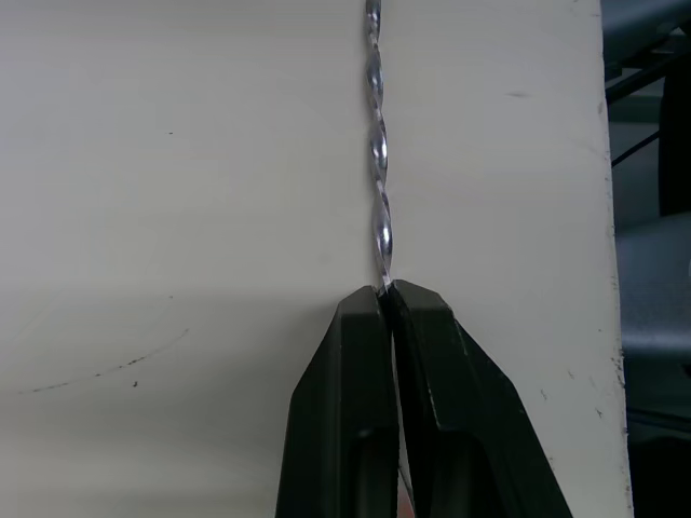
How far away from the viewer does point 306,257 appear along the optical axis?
108mm

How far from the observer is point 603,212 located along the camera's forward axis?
0.109m

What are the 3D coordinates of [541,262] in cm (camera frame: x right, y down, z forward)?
(4.9, 0.1, 10.6)

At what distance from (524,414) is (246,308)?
68mm

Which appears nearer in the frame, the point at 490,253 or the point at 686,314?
the point at 490,253

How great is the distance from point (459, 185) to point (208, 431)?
0.087m

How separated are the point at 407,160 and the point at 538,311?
0.051 meters

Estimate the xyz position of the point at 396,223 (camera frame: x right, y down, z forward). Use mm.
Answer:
(13, -9, 108)

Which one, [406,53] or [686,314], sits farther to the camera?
[686,314]

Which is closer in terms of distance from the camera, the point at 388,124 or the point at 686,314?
the point at 388,124

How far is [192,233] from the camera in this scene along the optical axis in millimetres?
111

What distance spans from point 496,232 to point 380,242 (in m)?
0.030

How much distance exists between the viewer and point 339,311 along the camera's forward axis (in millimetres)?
82

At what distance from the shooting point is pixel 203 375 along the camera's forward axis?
0.102m

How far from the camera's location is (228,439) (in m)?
0.097

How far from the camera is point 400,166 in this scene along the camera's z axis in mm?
112

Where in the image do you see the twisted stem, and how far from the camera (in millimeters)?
[377,162], 111 millimeters

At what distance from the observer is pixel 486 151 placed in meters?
0.112
